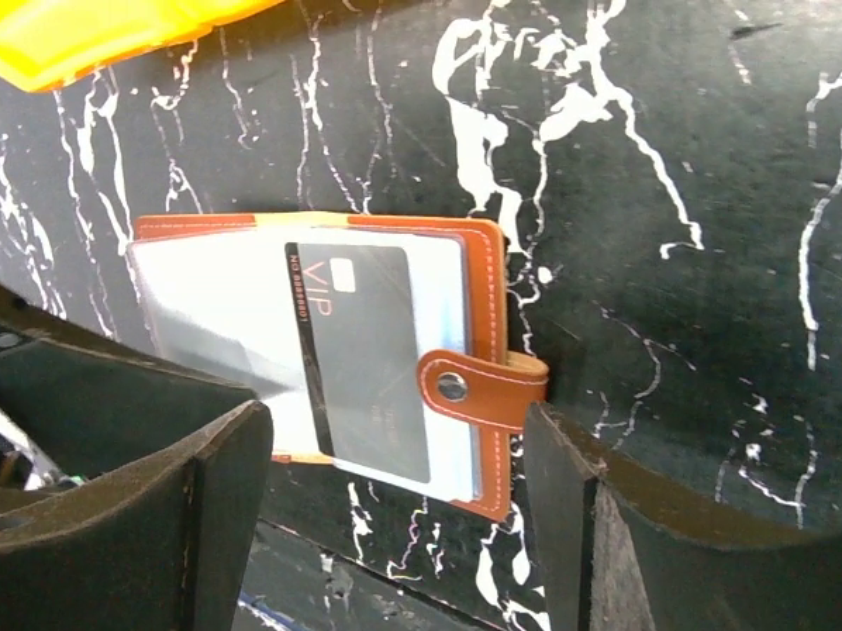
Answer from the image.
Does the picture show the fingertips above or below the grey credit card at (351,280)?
below
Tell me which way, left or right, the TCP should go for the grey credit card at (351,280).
left
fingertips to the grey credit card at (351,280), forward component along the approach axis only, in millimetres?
approx. 66 mm
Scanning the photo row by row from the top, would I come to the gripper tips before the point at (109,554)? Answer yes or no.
yes
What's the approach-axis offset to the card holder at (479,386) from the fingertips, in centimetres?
approx. 2.4 cm
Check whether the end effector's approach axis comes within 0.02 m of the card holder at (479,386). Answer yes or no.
no
